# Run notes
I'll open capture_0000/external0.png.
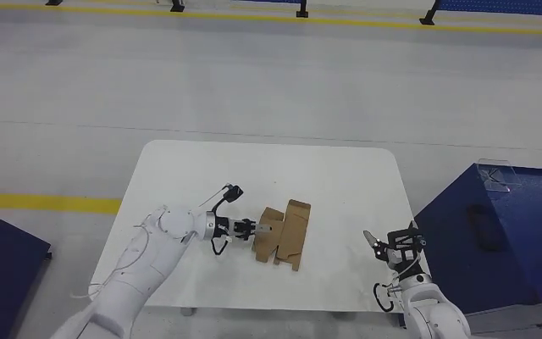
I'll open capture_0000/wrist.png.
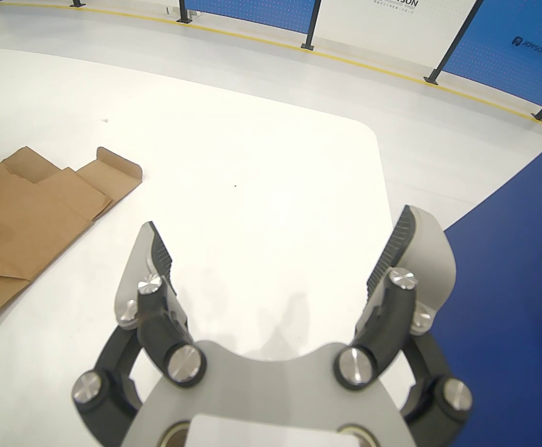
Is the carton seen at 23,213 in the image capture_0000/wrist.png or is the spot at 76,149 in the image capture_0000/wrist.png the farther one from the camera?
spot at 76,149 in the image capture_0000/wrist.png
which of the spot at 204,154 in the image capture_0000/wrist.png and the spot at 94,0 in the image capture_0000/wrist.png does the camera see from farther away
spot at 94,0 in the image capture_0000/wrist.png
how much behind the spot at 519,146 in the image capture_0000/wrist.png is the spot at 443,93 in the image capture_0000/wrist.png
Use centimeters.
36.0
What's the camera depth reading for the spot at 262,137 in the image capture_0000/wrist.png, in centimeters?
39.3
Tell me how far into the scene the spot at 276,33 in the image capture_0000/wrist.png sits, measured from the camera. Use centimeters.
241.0
